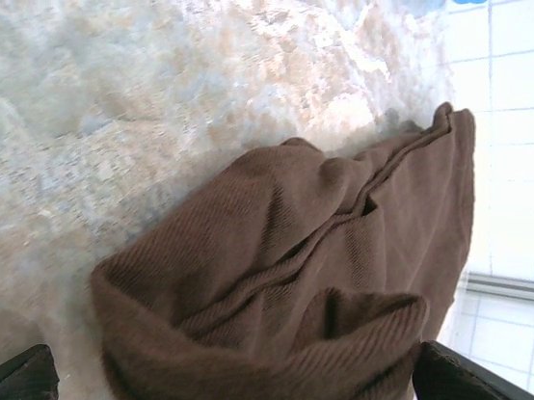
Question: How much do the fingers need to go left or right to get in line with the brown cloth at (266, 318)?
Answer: Looks like 12 mm to the right.

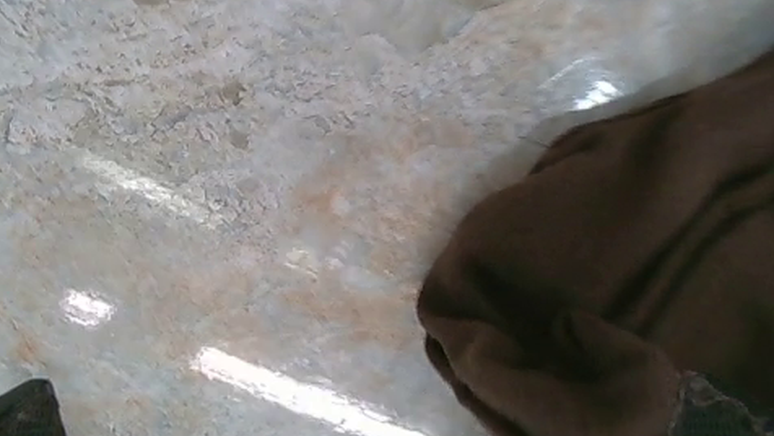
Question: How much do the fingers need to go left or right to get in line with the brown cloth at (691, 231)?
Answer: Looks like 94 mm to the right.

